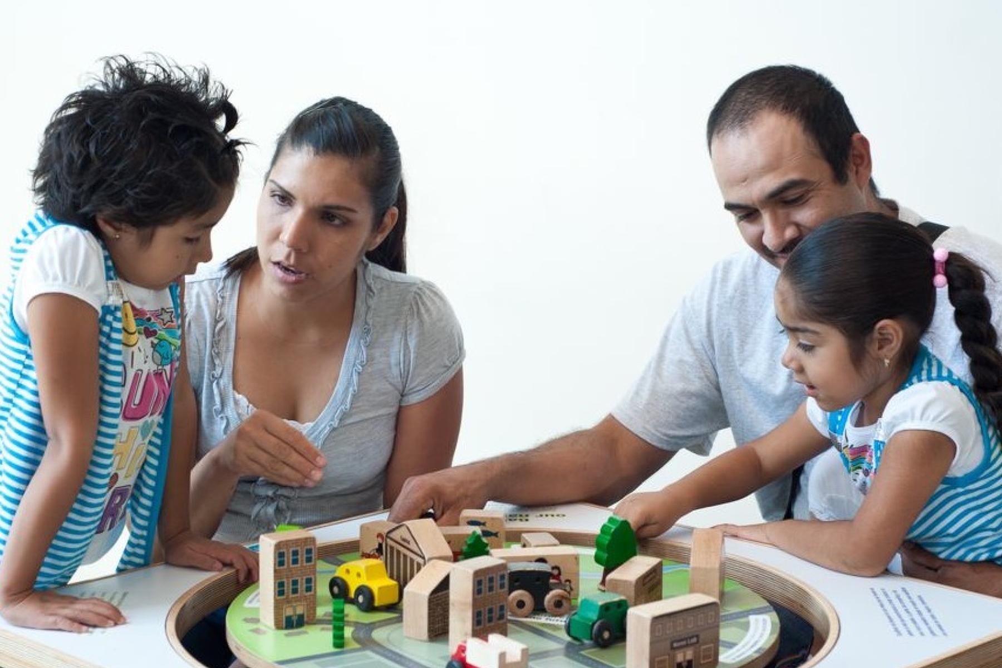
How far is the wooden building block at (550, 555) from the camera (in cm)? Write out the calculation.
Endpoints: (492, 550), (578, 595)
Actual span ≈ 9.3 cm
Span in the image = √((578 − 492)² + (595 − 550)²) = 97 px
Focal length ≈ 2070 px
Distance = focal length × actual span / span in the image = 2070 × 9.3 / 97 = 198.5 cm
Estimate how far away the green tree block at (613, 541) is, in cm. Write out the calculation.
Endpoints: (611, 515), (611, 571)
Actual span ≈ 5.4 cm
Span in the image = 571 − 515 = 56 px
Distance = focal length × actual span / span in the image = 2070 × 5.4 / 56 = 199.6 cm
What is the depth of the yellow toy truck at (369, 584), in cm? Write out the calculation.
Endpoints: (328, 585), (399, 585)
Actual span ≈ 6.7 cm
Span in the image = 399 − 328 = 71 px
Distance = focal length × actual span / span in the image = 2070 × 6.7 / 71 = 195.3 cm
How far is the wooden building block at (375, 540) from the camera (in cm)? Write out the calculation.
Endpoints: (376, 520), (376, 557)
Actual span ≈ 3.8 cm
Span in the image = 557 − 520 = 37 px
Distance = focal length × actual span / span in the image = 2070 × 3.8 / 37 = 212.6 cm
